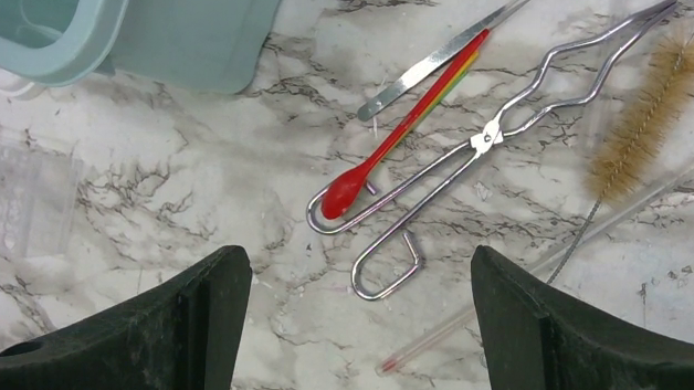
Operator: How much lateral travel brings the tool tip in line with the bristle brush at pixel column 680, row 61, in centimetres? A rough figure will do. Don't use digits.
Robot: Right by sixteen centimetres
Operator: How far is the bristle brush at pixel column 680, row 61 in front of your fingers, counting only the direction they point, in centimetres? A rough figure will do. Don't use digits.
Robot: Thirteen centimetres
